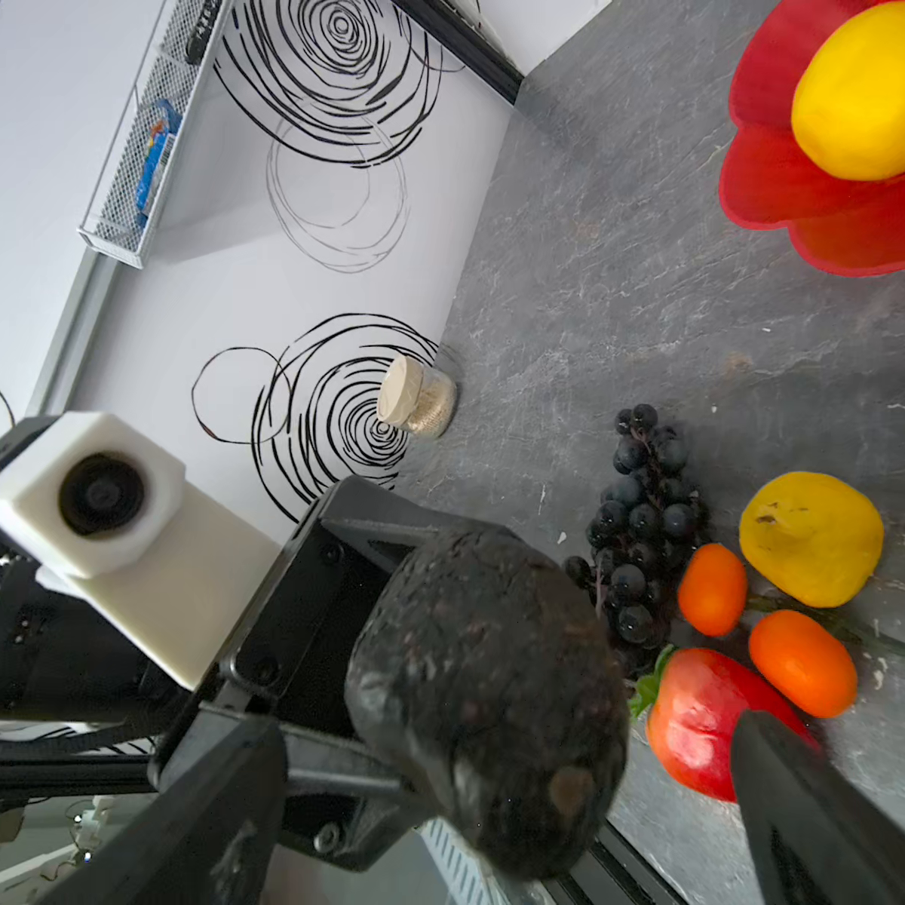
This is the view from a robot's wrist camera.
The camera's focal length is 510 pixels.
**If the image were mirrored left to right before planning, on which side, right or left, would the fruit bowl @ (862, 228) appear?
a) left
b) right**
a) left

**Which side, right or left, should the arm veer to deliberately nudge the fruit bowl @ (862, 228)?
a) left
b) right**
b) right

